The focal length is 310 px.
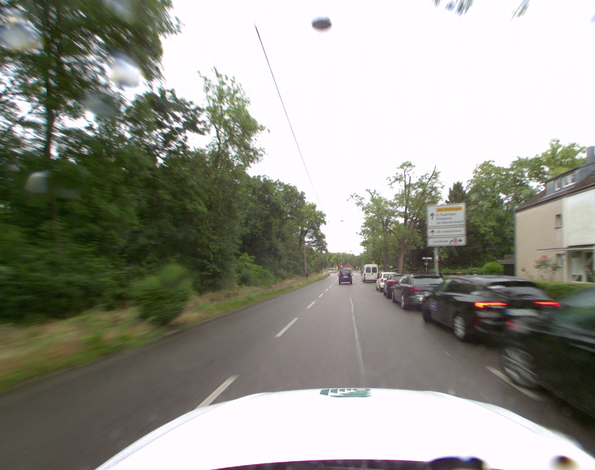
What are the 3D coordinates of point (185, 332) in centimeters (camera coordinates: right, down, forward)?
(-327, 288, 951)

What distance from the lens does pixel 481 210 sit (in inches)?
1345

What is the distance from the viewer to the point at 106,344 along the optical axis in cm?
703

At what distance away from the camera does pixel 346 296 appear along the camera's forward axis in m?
18.3

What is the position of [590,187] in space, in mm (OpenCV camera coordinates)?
(16948, -2818, 16174)

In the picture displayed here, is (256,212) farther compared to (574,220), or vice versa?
(256,212)

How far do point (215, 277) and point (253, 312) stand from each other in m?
13.2

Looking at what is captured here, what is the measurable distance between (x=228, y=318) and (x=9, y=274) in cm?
637

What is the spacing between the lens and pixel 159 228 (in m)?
19.7

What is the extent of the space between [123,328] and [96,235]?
10.5 meters

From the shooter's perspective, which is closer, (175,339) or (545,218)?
(175,339)

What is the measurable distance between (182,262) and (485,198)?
32.2 m

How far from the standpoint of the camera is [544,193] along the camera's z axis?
22137mm

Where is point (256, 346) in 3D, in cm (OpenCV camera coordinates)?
(-83, 232, 650)

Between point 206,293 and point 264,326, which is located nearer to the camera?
point 264,326

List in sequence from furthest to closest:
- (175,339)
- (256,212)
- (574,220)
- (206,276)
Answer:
1. (256,212)
2. (206,276)
3. (574,220)
4. (175,339)

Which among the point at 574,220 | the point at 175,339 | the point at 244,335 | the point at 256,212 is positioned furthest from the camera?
the point at 256,212

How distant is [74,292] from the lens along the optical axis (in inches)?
537

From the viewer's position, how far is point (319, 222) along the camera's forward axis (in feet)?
248

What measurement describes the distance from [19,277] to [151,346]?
6.89 m

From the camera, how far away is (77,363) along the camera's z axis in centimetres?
603

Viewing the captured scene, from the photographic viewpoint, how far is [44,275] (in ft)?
40.2

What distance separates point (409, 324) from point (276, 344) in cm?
396
